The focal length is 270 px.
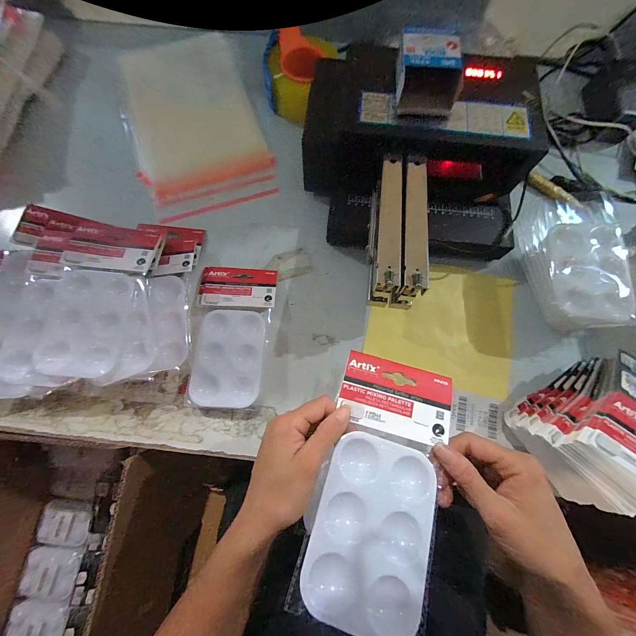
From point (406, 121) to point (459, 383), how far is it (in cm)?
34.6

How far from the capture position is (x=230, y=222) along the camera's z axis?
43.7 cm

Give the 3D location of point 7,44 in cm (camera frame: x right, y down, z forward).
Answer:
(-50.7, -44.6, 44.8)

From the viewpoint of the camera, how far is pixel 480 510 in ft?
0.68

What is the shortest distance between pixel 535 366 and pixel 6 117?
0.89 metres

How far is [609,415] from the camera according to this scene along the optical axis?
275 mm

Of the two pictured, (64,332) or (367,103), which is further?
(367,103)

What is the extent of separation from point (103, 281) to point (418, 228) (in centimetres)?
37.3

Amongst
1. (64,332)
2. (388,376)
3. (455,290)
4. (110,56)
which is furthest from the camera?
(110,56)

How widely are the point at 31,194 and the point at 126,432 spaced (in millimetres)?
469

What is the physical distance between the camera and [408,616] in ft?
0.62

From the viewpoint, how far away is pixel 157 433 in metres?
0.35

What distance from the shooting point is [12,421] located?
346 millimetres

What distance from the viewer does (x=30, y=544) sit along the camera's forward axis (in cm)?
67.0

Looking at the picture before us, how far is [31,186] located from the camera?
1.583 feet

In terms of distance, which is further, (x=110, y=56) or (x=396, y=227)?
(x=110, y=56)

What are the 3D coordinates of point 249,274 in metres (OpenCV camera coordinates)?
(-0.101, -0.065, 0.406)

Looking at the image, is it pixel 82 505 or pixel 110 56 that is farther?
pixel 82 505

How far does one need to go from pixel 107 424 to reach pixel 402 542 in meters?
0.36

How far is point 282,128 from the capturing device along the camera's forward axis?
476mm

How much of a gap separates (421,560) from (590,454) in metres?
0.21

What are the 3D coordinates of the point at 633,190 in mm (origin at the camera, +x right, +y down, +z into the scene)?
(521, -211, 454)

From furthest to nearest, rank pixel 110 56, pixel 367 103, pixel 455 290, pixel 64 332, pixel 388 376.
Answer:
pixel 110 56, pixel 455 290, pixel 367 103, pixel 64 332, pixel 388 376
